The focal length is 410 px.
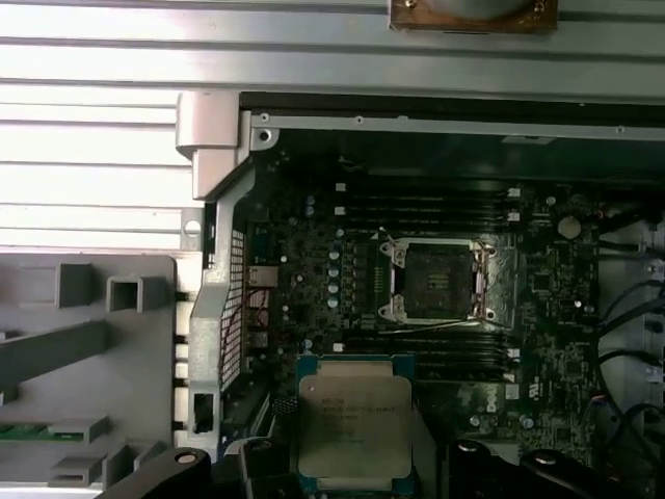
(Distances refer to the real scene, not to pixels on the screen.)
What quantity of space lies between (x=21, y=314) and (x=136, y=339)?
0.361 ft

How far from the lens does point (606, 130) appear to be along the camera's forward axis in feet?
0.702

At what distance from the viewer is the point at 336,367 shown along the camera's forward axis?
157 mm

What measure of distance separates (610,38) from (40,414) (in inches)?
25.17

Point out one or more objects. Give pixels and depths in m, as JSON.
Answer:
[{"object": "cpu", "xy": [353, 426], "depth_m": 0.153}, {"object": "open black socket", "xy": [436, 282], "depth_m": 0.360}]

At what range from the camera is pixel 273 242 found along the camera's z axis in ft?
1.187

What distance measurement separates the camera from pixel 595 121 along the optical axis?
214 mm

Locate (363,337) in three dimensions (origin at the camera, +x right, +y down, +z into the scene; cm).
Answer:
(2.8, 7.2, 35.8)

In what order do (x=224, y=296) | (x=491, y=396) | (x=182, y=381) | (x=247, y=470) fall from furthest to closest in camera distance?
(x=182, y=381)
(x=491, y=396)
(x=224, y=296)
(x=247, y=470)

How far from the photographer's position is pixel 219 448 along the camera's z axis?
215 millimetres

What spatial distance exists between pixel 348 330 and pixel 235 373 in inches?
4.03

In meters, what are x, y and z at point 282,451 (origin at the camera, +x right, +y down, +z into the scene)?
(-0.013, 0.053, 0.109)

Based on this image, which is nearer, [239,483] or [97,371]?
[239,483]

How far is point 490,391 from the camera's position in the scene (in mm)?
359

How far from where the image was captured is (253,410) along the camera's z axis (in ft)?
0.927

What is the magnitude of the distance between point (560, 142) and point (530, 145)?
0.060 ft

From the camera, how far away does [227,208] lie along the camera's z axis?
22.9 centimetres

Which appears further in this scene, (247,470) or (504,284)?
(504,284)
